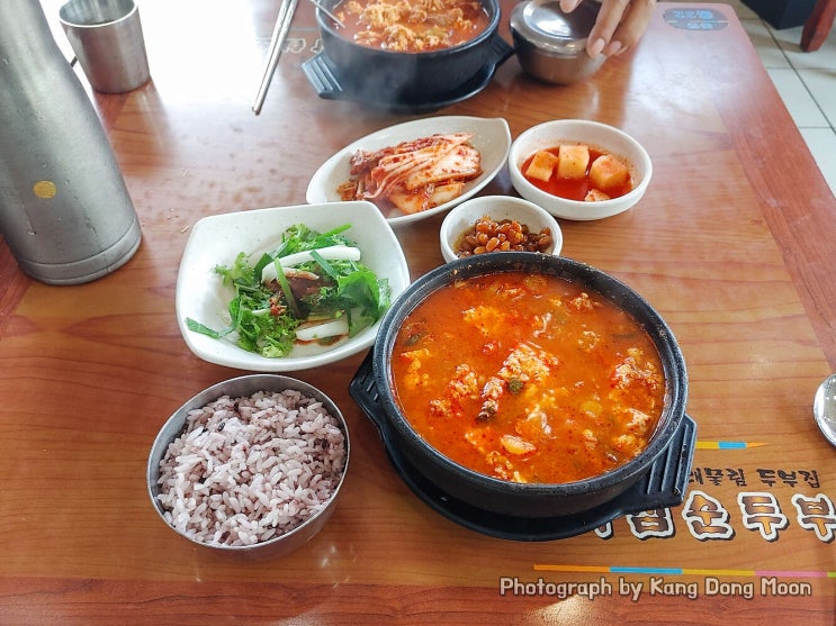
the green leaf salad observed depth (cm) = 56.8
depth reading for the black stone pot near (x=511, y=491) (cm) = 43.6
far object the white bowl near (x=259, y=241) vs the spot at pixel (x=748, y=155) = spot at pixel (x=748, y=155)
distance the bubbling soondubu stew near (x=527, y=378) to the black stone pot near (x=511, y=491) (cm) = 8.1
depth of the stainless steel rice bowl near (x=252, y=475) (cm) = 48.3
deeper of the black pot base tray near (x=538, y=529) and the spot at pixel (x=386, y=118) = spot at pixel (x=386, y=118)
lens-to-bubbling soondubu stew near (x=527, y=378) distance (cm) = 49.9
distance camera to the spot at pixel (x=626, y=506) (cm) = 46.8
